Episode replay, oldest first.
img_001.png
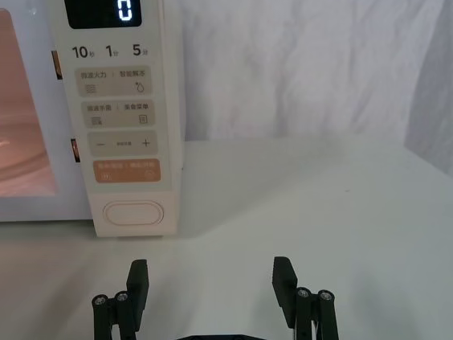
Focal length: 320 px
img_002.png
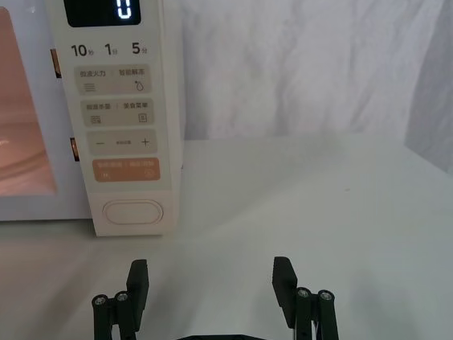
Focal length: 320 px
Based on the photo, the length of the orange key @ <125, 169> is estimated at six centimetres.
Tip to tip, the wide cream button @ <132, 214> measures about six centimetres.
